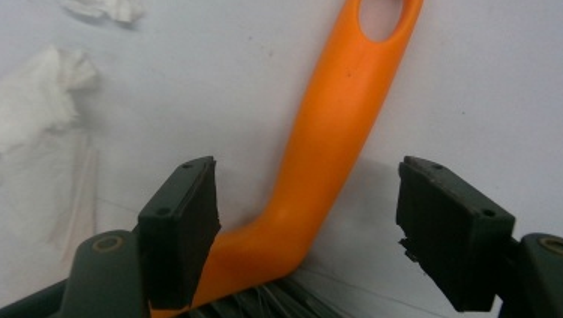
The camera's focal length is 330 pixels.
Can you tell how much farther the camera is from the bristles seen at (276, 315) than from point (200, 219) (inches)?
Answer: Roughly 1.2 in.
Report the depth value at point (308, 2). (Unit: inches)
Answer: I'd estimate 4.5 in.
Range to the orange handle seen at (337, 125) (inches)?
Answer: Close to 4.0 in.
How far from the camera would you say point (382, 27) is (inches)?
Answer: Looks like 4.5 in.
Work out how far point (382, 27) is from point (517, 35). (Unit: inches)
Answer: 1.9 in
